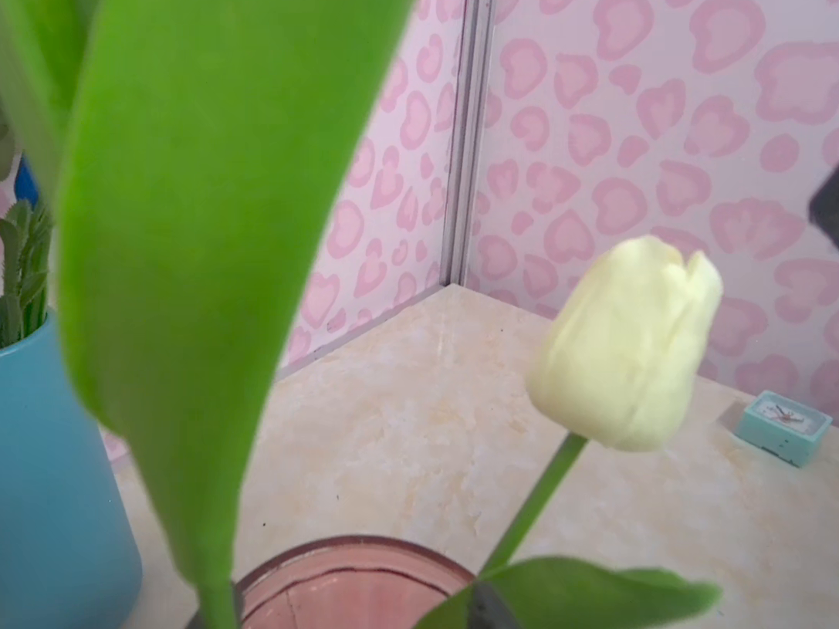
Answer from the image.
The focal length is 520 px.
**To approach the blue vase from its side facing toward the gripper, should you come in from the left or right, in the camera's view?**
Right

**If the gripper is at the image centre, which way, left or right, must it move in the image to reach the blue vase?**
Left

